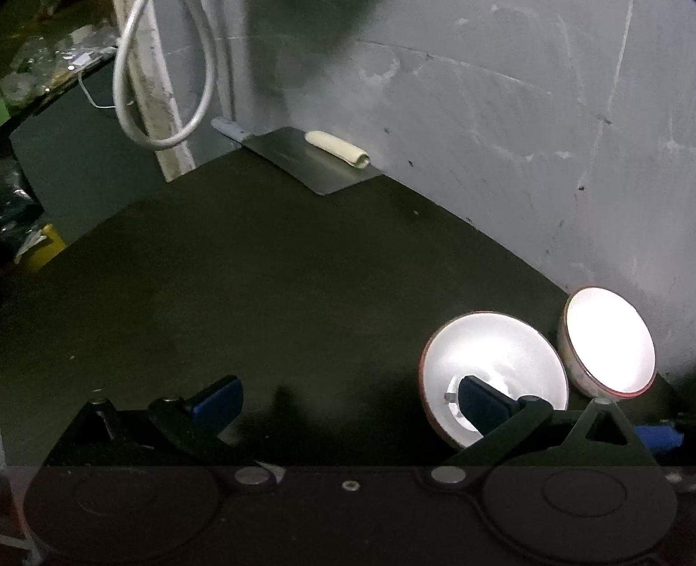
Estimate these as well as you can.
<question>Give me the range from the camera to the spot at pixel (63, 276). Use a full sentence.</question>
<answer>The camera's distance to the spot at pixel (63, 276) comes out to 26.9 cm.</answer>
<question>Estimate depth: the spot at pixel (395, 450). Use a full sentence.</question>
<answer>Along the camera's viewing axis, the spot at pixel (395, 450) is 17.2 cm out.</answer>
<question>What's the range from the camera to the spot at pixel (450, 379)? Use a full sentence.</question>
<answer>The range from the camera to the spot at pixel (450, 379) is 17.4 cm.</answer>
